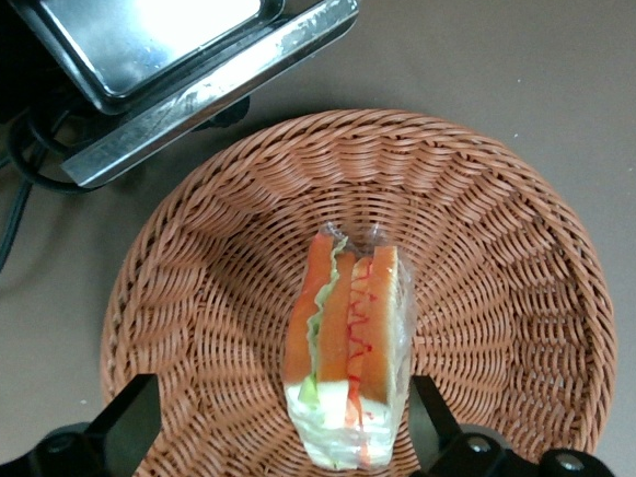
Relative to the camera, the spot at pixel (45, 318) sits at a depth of 11 inches.
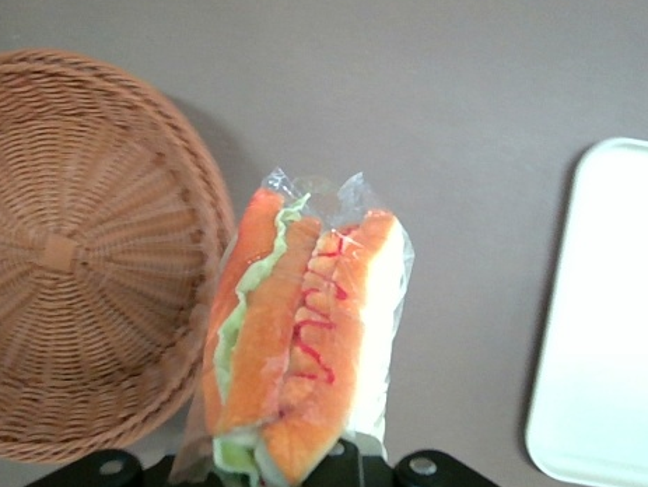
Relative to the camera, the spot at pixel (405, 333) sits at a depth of 17 inches.
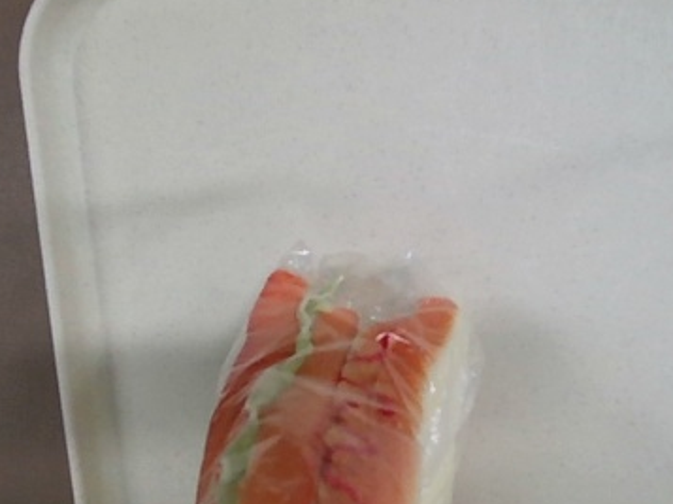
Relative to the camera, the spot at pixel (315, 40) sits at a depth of 9 inches.
